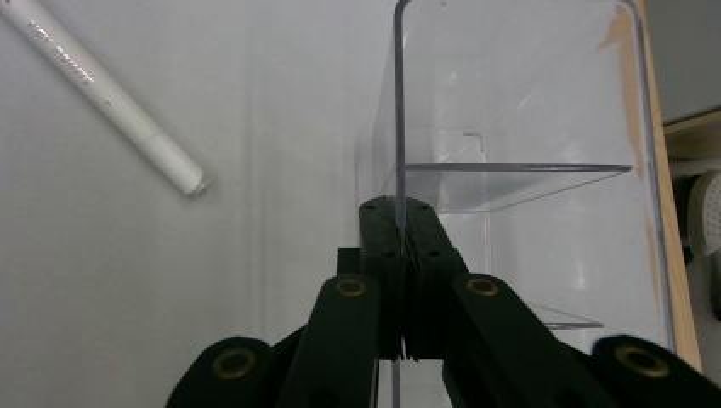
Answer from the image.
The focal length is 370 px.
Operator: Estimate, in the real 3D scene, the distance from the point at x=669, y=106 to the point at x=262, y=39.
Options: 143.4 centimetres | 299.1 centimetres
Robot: 143.4 centimetres
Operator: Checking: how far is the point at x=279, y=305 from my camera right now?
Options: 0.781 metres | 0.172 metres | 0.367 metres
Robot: 0.172 metres
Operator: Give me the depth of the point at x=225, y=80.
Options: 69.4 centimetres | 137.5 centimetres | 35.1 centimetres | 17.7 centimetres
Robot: 17.7 centimetres
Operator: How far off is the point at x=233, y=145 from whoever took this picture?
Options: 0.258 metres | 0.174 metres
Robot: 0.174 metres
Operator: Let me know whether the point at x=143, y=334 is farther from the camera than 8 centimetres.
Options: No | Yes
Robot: Yes
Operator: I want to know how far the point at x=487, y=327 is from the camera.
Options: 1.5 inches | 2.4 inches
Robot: 2.4 inches
